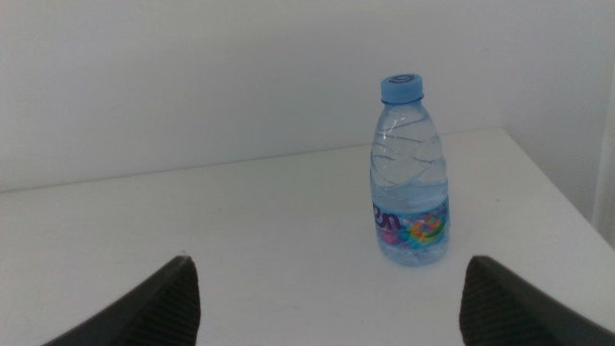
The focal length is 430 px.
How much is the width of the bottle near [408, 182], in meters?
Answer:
0.059
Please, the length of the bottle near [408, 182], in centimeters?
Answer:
15.9
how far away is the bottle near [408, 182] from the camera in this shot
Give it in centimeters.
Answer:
33.5
